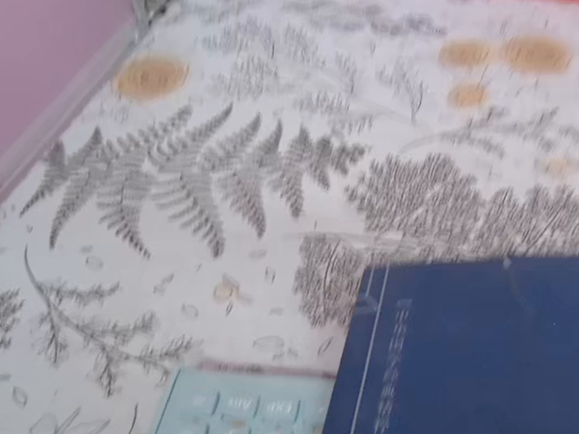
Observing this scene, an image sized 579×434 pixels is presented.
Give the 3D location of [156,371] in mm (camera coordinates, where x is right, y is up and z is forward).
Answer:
(-47, -54, 211)

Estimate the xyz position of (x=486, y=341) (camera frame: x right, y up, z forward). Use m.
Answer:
(0.057, -0.033, 0.149)

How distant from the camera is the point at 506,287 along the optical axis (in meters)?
0.161

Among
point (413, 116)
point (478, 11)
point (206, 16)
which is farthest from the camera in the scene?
point (206, 16)

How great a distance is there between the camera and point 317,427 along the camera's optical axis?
0.180m

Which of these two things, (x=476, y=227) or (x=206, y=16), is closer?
(x=476, y=227)

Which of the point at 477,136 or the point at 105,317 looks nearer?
the point at 105,317

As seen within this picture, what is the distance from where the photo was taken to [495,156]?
259mm

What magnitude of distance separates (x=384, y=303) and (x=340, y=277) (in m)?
0.052

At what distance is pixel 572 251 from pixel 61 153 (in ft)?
0.845

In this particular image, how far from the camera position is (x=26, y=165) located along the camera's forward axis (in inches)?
12.74

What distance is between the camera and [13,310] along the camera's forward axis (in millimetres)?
249

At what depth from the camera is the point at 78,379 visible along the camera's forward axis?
215mm

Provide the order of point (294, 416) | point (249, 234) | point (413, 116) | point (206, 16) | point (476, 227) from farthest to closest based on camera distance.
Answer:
point (206, 16), point (413, 116), point (249, 234), point (476, 227), point (294, 416)

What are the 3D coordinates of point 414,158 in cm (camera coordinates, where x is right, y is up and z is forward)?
(6.1, 2.6, 26.9)

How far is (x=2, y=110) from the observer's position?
14.58 inches

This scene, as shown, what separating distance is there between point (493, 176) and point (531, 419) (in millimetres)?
144

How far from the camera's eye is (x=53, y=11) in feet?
1.381

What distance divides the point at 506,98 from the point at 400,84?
59mm

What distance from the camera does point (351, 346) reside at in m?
0.166

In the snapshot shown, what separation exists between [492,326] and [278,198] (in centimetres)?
13.6

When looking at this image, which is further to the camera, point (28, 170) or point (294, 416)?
point (28, 170)

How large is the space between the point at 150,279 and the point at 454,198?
13.4cm
